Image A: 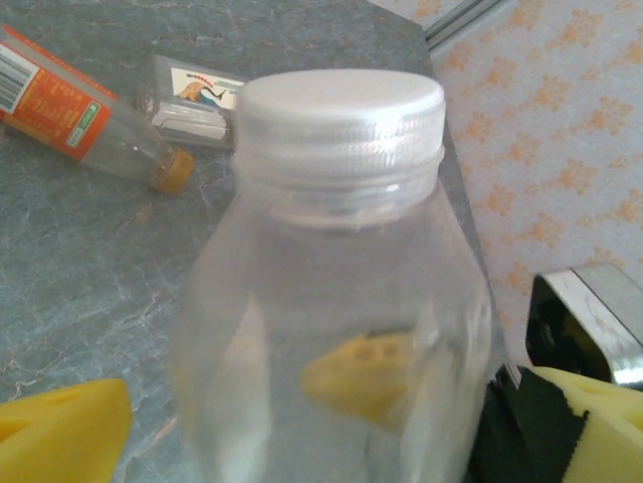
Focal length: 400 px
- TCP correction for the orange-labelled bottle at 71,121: left: 17.5 cm, up: 2.9 cm
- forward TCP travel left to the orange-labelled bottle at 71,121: 21.0 cm
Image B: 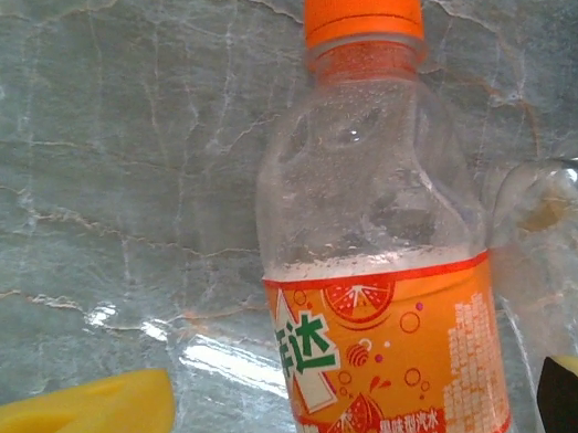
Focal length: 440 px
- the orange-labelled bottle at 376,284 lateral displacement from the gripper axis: right: 0.4 cm
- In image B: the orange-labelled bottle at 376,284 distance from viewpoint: 8.6 cm
